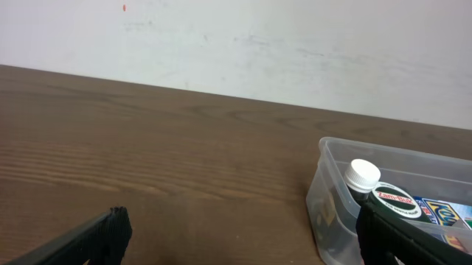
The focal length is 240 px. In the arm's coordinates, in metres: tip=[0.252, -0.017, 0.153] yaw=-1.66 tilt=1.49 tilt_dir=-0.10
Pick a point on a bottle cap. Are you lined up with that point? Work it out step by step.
Bottle cap: pixel (363, 172)
Spot straight below the gripper: below the picture
Error right in the picture ≈ 0.134 m
Error up in the picture ≈ 0.114 m
Picture right, in the arm's axes = (cos(yaw), sin(yaw)) = (cos(-1.66), sin(-1.66)) = (-0.089, -0.996)
Picture up, in the arm's axes = (-sin(yaw), cos(yaw)) = (0.996, -0.089)
Move = error right × picture right + error up × picture up = 0.134 × (-0.089, -0.996) + 0.114 × (0.996, -0.089) = (0.102, -0.144) m
Goal = tip + move = (0.252, -0.017) + (0.102, -0.144) = (0.354, -0.161) m
Distance to move = √(0.102² + (-0.144)²) = 0.176 m
Lined up (within 0.02 m)? 0.176 ≥ 0.02, so no
